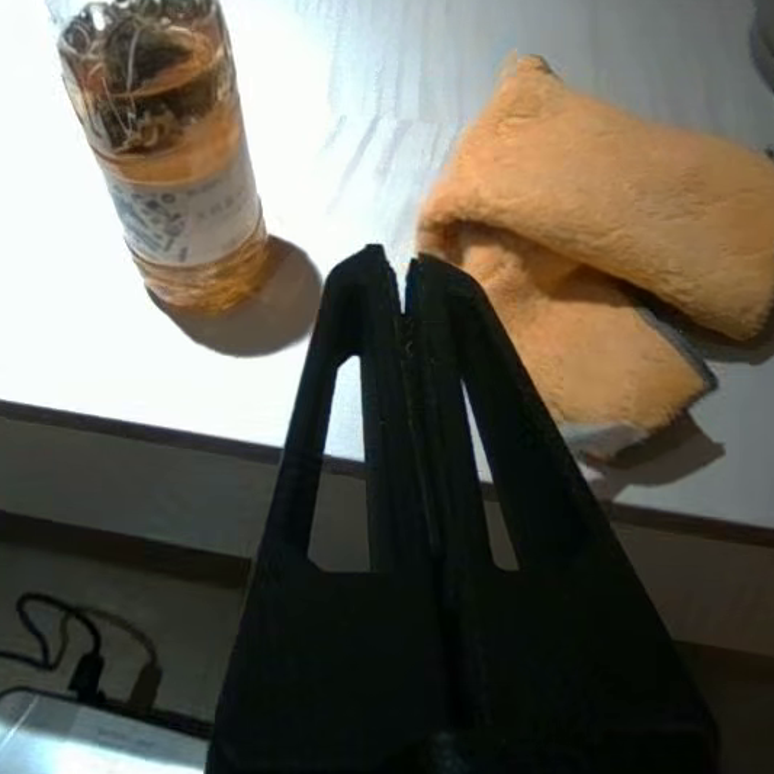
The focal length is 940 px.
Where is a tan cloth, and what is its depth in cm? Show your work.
Position in the image: (585, 202)
Endpoints: (433, 190), (759, 330)
Apparent size = √((759 - 433)² + (330 - 190)²) = 355 px
Actual size ≈ 14.7 cm
Depth = focal length · actual size / apparent size = 940 · 14.7 / 355 = 38.9 cm
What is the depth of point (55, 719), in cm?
84.1
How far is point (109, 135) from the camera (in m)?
0.36
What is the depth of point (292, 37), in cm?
54.7
